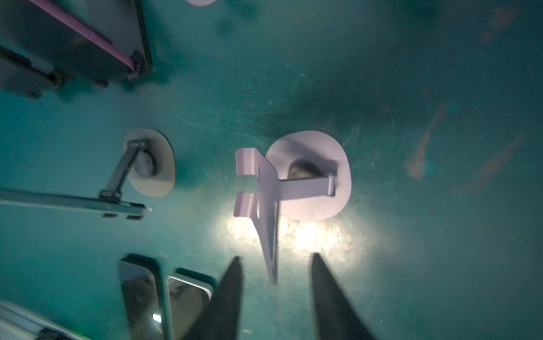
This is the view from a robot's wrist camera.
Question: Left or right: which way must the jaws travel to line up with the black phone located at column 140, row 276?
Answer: left

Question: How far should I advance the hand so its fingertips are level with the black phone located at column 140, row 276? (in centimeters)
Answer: 10.8 centimeters

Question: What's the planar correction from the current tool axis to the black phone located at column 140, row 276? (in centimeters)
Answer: left 18.4 centimeters, down 17.3 centimeters

